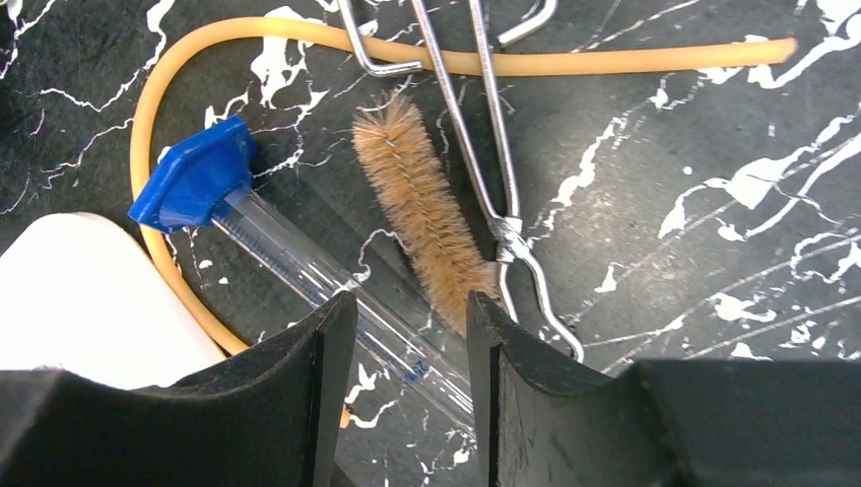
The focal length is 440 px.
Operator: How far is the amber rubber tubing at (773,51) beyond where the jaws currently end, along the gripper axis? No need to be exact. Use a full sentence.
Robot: Only counting the approach direction, the amber rubber tubing at (773,51) is forward of the fingertip plane by 6 centimetres.
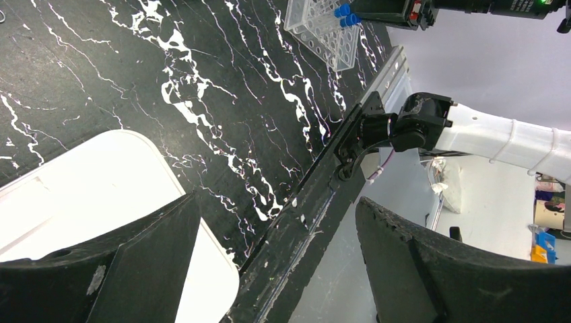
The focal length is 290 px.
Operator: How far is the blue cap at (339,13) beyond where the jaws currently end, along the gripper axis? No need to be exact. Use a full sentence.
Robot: Only counting the approach direction, the blue cap at (339,13) is forward of the fingertip plane by 29 centimetres.
